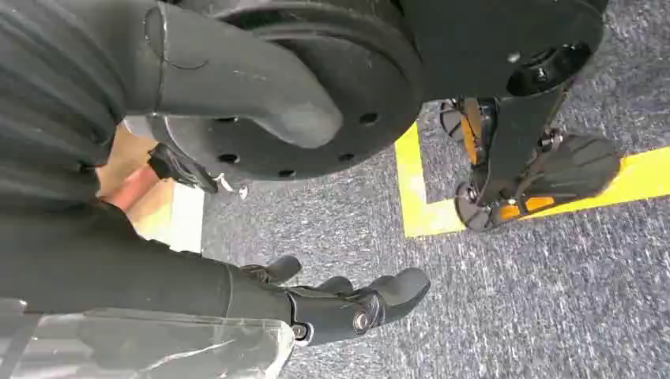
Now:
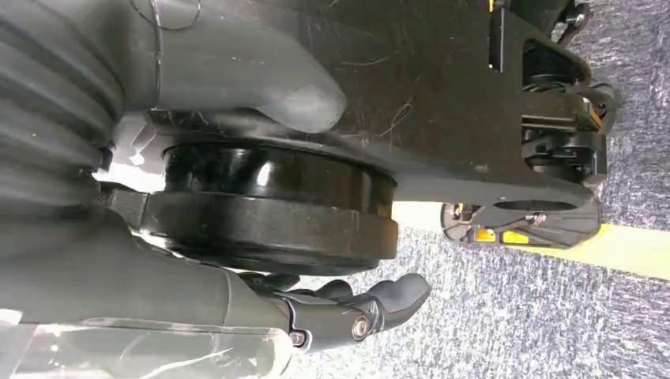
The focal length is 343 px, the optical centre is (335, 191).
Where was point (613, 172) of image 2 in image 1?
[608, 109]
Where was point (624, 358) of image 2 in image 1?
out of view
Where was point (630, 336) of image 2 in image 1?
out of view
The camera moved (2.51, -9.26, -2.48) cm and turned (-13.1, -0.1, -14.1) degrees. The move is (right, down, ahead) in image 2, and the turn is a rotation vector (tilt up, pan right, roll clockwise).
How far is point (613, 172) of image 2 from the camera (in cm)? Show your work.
Same point in image 1: (608, 109)
Lens distortion: small
Without the rotation = (608, 109) rotated by (13.1, 0.1, 14.1) degrees = (648, 97)
Shift in y = 97 - 172 = -75 px
Pixels from centre = 97 - 191 = -94 px
Depth = (focal length × move down - pixels from centre × move ahead) / shift = (343 × (-9.26) - (-94) × (-2.48)) / (-75) = (-3176.18 - 233.12) / (-75) = -3409.3 / (-75) = 45.5 cm
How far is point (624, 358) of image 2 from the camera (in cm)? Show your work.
Same point in image 1: out of view, so can't triangulate
Depth by eye ≈ 40.9 cm
